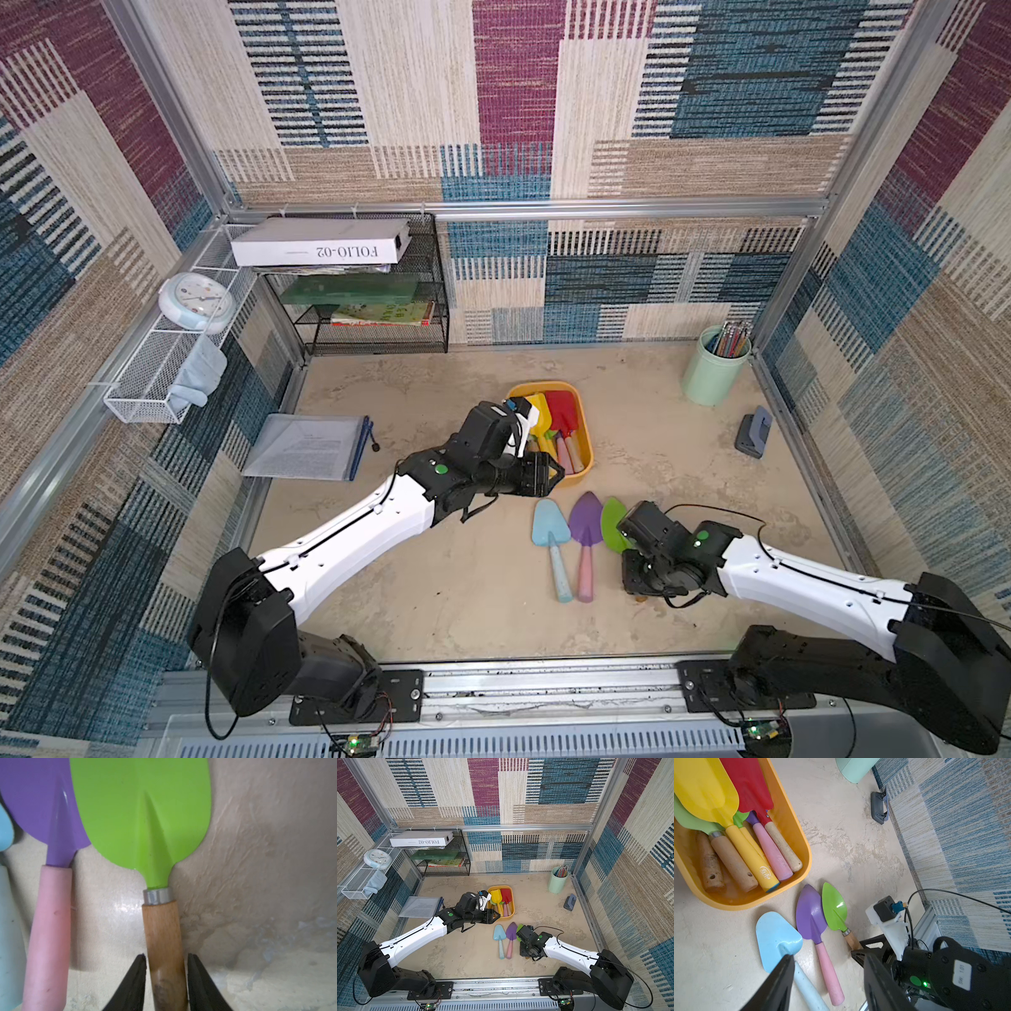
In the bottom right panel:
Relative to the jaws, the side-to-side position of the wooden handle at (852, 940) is 0.050 m to the right.
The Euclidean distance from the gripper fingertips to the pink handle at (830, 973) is 0.202 m.
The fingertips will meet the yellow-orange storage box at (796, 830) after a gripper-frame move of 0.058 m to the left, 0.050 m up and 0.192 m forward.
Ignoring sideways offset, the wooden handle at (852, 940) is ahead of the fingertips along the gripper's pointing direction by 0.162 m.
